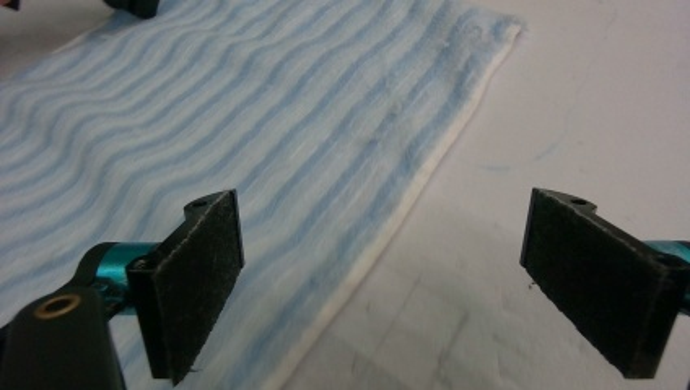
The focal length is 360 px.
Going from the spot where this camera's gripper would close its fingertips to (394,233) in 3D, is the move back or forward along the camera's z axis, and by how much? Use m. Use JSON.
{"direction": "forward", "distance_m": 0.029}

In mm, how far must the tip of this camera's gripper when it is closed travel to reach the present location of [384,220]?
33

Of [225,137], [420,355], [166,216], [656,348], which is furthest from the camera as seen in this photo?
[225,137]

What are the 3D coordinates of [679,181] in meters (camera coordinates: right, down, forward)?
(0.135, -0.005, 0.142)

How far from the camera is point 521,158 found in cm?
15.6

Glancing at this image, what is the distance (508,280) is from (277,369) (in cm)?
8.6

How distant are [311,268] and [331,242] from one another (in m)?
0.013

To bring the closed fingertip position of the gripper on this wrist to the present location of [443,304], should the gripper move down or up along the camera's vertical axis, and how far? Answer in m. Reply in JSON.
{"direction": "down", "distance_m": 0.032}

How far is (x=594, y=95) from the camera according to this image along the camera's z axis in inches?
6.81

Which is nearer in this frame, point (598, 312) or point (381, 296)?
point (598, 312)

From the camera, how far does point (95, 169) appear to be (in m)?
0.176

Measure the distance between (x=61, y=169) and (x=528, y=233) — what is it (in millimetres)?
212

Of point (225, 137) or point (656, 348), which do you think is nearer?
point (656, 348)

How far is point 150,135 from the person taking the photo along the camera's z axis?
185 millimetres

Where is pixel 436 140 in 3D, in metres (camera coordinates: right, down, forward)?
(0.043, -0.025, 0.166)

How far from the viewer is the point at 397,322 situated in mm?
122

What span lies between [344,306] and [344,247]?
0.075 feet

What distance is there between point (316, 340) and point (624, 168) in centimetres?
14.4

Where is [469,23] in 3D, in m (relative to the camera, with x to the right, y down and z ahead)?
(0.077, -0.105, 0.216)

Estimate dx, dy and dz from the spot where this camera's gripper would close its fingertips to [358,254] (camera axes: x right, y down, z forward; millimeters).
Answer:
(-3, 17, 25)

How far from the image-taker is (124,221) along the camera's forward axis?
0.511 ft

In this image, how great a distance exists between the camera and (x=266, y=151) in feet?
0.563

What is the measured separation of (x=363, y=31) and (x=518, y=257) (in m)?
0.164

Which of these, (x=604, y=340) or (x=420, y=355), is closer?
(x=604, y=340)

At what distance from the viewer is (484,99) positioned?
178 mm

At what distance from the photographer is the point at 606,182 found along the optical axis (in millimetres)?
145

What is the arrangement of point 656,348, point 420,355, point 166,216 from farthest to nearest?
1. point 166,216
2. point 420,355
3. point 656,348
